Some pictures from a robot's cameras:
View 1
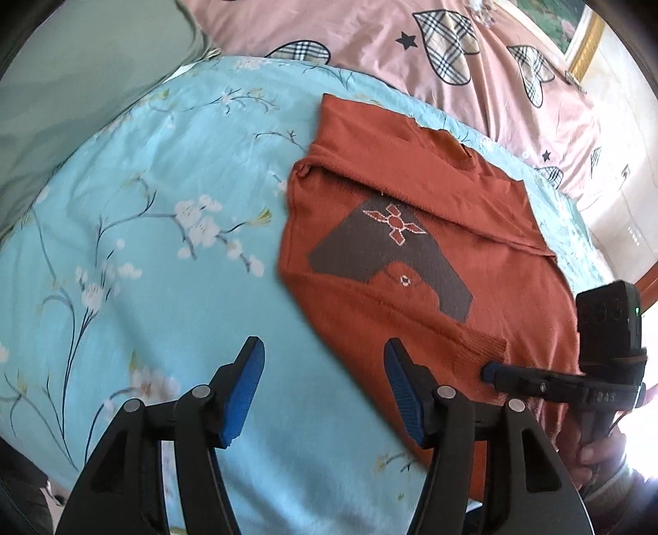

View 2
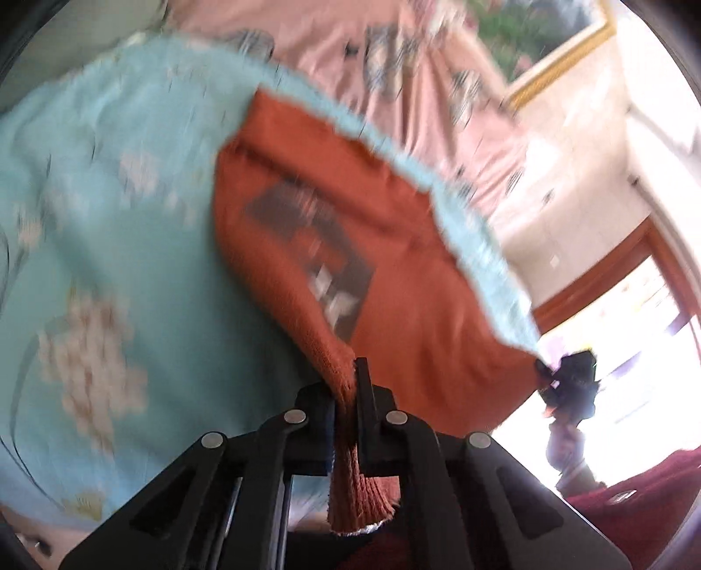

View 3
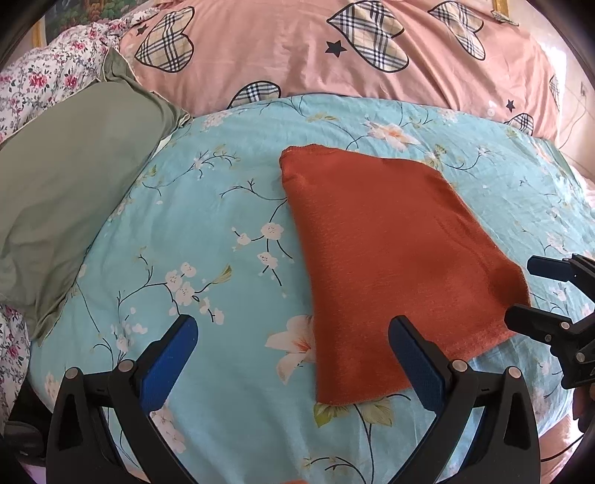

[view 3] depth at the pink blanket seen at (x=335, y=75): 41 cm
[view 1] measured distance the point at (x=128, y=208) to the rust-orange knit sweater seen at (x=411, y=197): 29 cm
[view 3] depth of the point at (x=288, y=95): 46 cm
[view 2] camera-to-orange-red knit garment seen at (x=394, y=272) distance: 34 cm
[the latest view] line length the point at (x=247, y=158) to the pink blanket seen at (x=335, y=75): 30 cm
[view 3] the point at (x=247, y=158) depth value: 37 cm
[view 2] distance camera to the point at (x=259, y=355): 16 cm
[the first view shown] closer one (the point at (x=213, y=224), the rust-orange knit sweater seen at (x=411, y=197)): The point at (x=213, y=224)
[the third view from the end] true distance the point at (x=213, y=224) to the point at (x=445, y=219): 26 cm
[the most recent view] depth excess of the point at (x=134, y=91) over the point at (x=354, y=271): 17 cm
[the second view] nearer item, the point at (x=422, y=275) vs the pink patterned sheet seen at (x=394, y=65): The point at (x=422, y=275)
